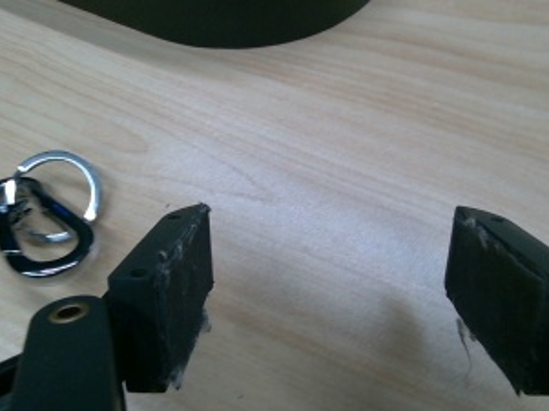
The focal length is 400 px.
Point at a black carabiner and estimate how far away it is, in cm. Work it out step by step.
Position in the image: (2, 209)
Edge pixels: (4, 252), (56, 201)
Size in the image = √((56 - 4)² + (252 - 201)²) = 73 px
True size ≈ 2.2 cm
Distance = focal length · true size / size in the image = 400 · 2.2 / 73 = 12.1 cm
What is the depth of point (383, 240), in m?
0.127
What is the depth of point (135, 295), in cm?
6.6
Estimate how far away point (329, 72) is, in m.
0.158
